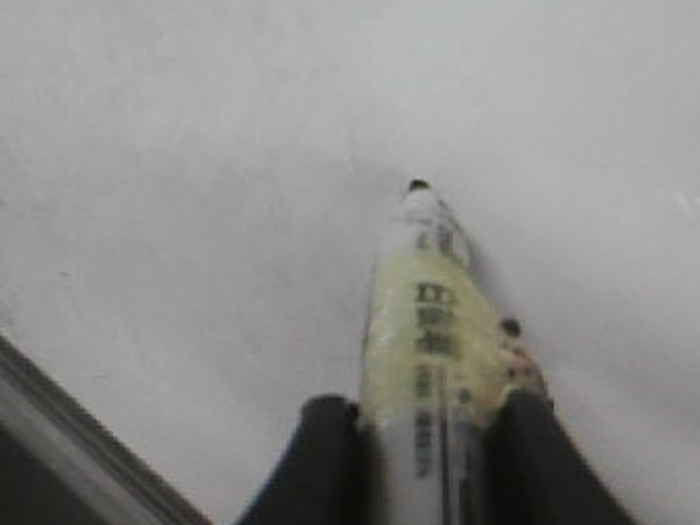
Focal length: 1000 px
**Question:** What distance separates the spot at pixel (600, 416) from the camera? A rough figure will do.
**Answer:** 19 centimeters

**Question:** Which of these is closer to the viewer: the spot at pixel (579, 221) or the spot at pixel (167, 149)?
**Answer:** The spot at pixel (579, 221)

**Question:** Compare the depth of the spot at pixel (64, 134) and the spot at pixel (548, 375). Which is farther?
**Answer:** The spot at pixel (64, 134)

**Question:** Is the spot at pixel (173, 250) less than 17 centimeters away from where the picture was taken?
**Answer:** No

